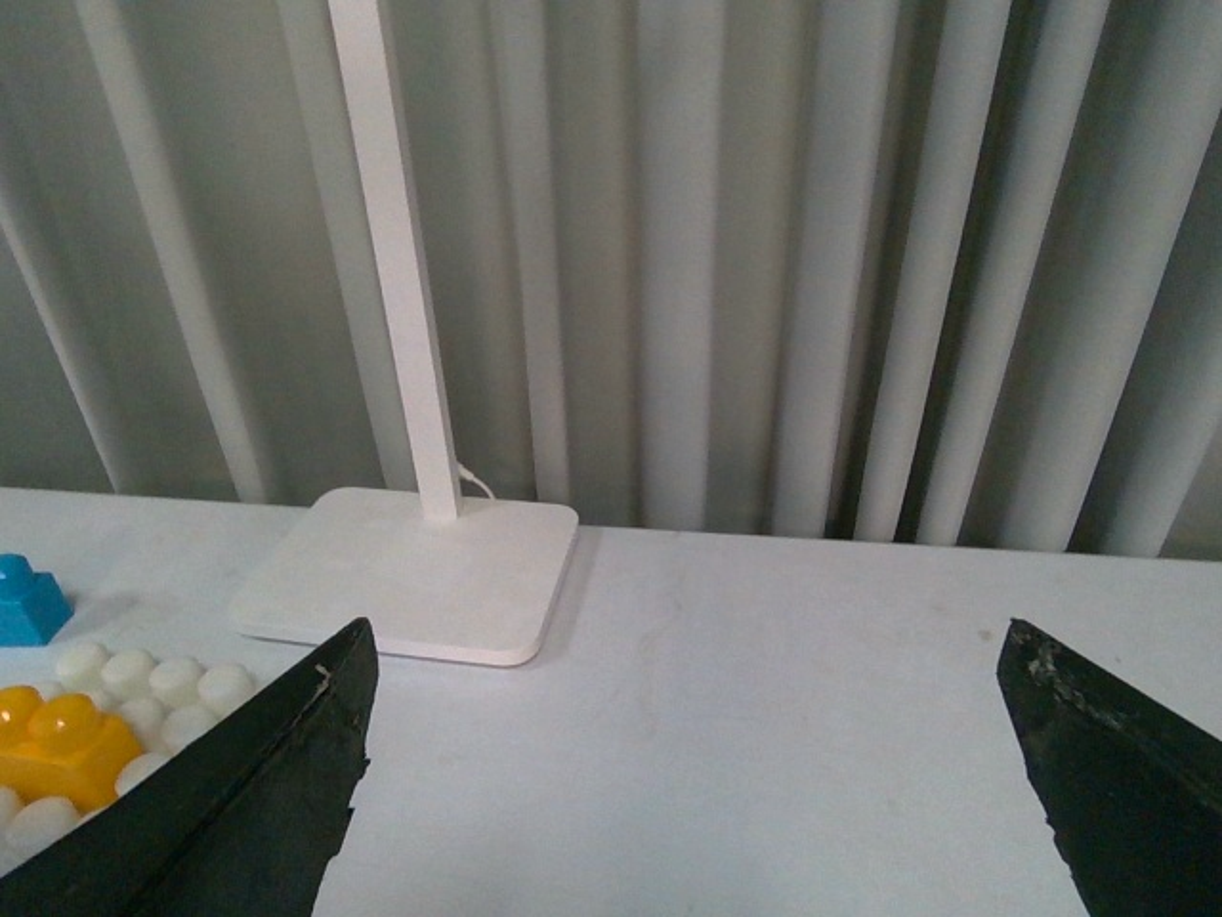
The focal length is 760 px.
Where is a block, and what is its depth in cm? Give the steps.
Location: (35, 610)
Edge pixels: (36, 574), (36, 644)
Apparent span = 644 - 574 = 70 px
Physical span ≈ 4.3 cm
Depth = focal length × physical span / apparent span = 760 × 4.3 / 70 = 46.7 cm
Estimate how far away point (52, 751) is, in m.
0.339
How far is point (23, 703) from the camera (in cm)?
35.8
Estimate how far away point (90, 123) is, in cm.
51.8
